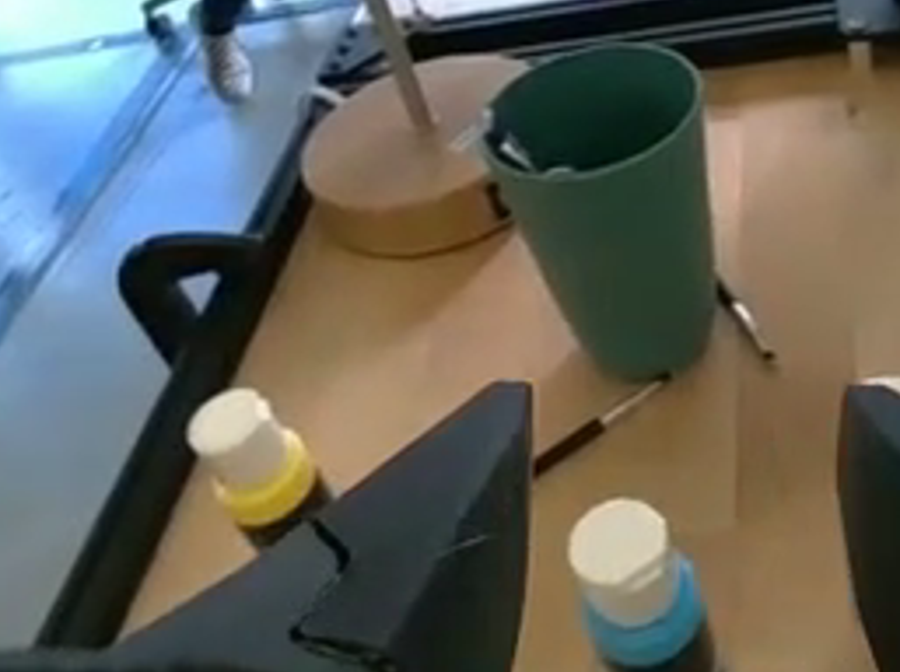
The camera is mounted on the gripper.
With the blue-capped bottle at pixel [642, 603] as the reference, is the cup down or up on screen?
up

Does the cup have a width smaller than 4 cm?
no

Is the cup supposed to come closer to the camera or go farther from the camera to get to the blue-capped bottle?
closer

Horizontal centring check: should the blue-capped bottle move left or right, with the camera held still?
left

